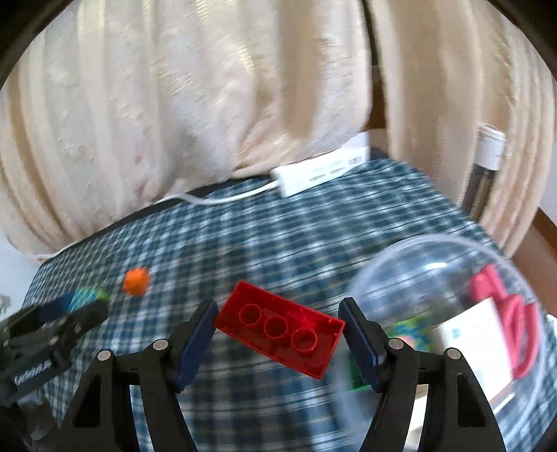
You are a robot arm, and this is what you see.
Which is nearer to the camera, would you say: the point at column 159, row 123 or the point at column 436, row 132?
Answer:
point at column 159, row 123
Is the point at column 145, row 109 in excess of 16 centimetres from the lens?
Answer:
yes
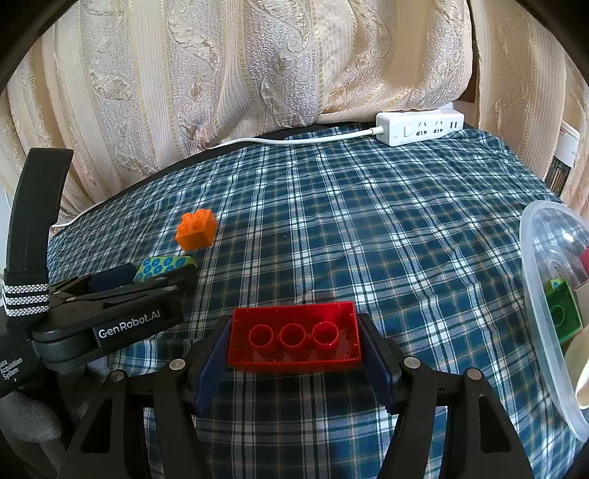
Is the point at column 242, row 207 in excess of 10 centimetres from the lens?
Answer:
yes
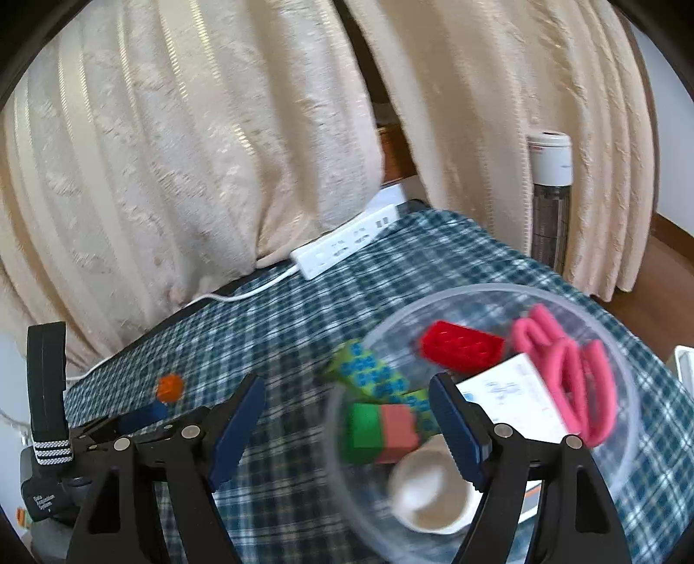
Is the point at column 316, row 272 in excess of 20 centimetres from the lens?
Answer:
yes
